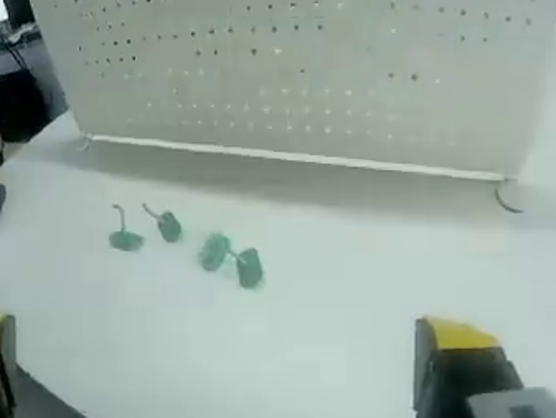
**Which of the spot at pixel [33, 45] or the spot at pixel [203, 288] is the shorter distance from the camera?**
spot at pixel [203, 288]

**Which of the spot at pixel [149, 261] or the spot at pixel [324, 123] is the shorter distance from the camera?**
spot at pixel [149, 261]

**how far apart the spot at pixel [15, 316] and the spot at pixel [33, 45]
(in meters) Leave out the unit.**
2.572

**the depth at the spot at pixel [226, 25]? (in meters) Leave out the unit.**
0.354

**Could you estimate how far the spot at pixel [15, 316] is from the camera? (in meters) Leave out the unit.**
0.303

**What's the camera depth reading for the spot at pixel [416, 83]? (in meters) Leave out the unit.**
0.344

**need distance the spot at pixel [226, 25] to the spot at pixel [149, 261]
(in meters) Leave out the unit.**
0.280

